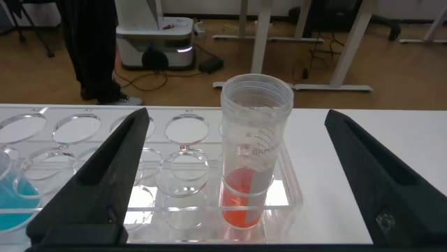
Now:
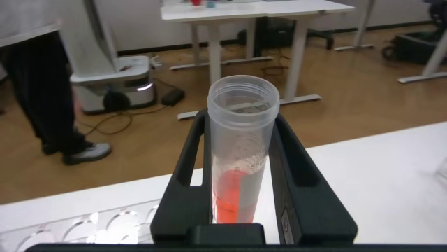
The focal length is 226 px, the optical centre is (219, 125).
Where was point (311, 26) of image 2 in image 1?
[377, 12]
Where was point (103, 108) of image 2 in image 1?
[141, 64]
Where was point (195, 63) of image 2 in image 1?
[240, 35]
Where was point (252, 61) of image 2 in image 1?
[300, 41]
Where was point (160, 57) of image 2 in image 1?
[205, 24]
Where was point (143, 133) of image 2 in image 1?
[176, 95]
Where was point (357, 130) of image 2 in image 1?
hidden
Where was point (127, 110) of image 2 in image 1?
[164, 70]
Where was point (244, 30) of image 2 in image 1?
[297, 7]
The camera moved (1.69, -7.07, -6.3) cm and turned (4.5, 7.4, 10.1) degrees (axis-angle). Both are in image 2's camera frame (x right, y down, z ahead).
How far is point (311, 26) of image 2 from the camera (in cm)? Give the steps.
Same point in image 1: (377, 12)
Lens distortion: small
Corrected for the turn = (377, 12) rotated by (-4.5, -7.4, -10.1) degrees = (314, 20)
Shift in y = 20 - 26 = -6 px, too small to triangulate
Depth: about 329.8 cm
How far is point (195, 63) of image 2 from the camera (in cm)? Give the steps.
Same point in image 1: (240, 35)
Lens distortion: small
Corrected for the turn = (240, 35) rotated by (-4.5, -7.4, -10.1) degrees = (197, 55)
Shift in y = 55 - 63 = -8 px, too small to triangulate
Depth: about 245.8 cm
